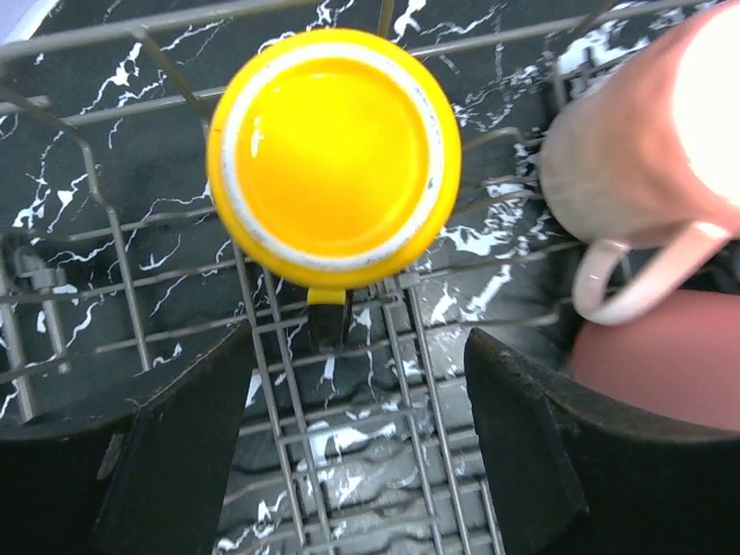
* **gripper approach distance the yellow cup:** 0.043 meters
* **the yellow cup sideways correction:** 0.007 meters to the left
* **lateral correction for the dish rack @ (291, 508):** 0.035 meters to the left
